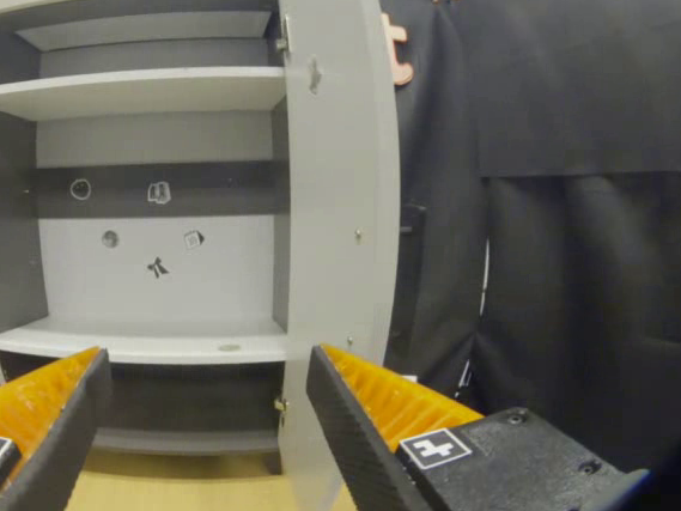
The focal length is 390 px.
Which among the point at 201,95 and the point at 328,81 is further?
the point at 201,95

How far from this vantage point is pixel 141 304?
71.2 cm

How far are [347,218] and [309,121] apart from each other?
0.14 metres

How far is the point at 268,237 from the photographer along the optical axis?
763mm

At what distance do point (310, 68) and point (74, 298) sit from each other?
2.273 feet

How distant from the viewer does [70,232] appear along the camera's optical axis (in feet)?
2.04

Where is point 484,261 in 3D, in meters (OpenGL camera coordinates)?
(0.497, -0.036, -1.249)

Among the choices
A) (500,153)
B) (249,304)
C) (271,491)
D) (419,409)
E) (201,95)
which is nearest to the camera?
(419,409)

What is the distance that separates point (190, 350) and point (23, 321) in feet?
1.12

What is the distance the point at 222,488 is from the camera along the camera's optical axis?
602 mm

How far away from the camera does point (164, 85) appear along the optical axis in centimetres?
42.5

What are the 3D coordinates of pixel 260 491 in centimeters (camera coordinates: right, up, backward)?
(-9.9, -52.7, -61.2)

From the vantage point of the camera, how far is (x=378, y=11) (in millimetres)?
215

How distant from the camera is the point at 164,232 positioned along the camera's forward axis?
2.275 ft

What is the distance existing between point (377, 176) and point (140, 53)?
62.9 cm

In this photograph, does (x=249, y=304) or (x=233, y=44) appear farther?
(x=249, y=304)

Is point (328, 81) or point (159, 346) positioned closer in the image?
point (328, 81)

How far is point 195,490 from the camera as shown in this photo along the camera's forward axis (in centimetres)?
58.3

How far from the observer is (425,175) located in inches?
44.28

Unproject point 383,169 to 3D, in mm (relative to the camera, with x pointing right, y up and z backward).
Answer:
(30, 61, -245)

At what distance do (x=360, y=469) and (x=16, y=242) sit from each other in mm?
700

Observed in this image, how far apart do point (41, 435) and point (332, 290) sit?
0.29 m

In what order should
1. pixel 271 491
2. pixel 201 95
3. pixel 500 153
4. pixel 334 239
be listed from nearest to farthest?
1. pixel 334 239
2. pixel 201 95
3. pixel 271 491
4. pixel 500 153
